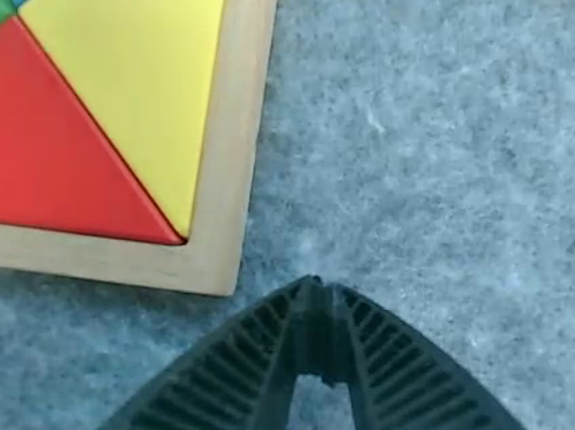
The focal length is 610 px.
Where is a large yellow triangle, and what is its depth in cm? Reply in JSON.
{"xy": [126, 22], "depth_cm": 13.9}
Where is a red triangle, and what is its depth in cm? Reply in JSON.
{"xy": [12, 152], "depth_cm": 13.7}
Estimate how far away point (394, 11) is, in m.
0.144
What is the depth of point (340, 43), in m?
0.144
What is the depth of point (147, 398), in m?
0.088
